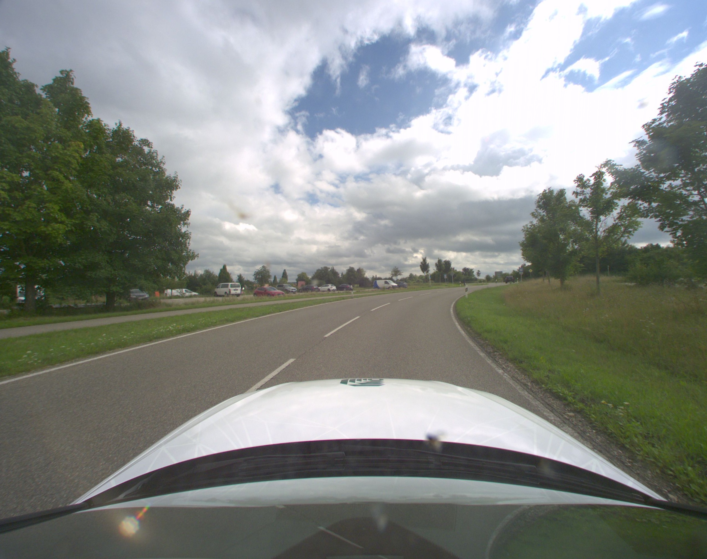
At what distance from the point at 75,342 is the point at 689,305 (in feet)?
54.8

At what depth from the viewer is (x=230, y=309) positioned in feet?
48.2

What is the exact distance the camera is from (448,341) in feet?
21.6

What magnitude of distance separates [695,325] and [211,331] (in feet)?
39.7

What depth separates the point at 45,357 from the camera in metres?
4.94

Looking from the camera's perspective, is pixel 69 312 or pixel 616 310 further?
pixel 69 312

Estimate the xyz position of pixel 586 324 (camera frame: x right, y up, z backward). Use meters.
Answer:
(6.56, -1.31, -7.63)

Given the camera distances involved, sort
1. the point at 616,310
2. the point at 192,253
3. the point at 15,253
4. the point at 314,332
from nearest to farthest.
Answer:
the point at 314,332 → the point at 616,310 → the point at 15,253 → the point at 192,253

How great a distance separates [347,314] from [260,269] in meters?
37.7

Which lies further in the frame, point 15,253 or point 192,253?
point 192,253

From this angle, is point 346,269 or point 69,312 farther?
point 346,269

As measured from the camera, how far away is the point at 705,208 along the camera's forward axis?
7383 millimetres

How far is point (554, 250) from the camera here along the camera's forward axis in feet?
62.1

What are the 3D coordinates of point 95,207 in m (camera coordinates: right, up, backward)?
(-11.51, 3.06, -11.57)

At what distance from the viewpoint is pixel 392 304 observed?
15681mm

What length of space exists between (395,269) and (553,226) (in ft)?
181

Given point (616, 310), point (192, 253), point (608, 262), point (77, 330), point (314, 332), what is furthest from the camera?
point (608, 262)

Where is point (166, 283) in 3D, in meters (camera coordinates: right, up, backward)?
(-13.59, -0.41, -18.69)

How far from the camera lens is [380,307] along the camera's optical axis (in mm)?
13934

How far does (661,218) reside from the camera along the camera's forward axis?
8116mm

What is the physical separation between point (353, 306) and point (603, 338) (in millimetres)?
10356

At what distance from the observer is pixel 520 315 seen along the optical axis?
425 inches

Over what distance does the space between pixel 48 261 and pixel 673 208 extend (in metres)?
24.9
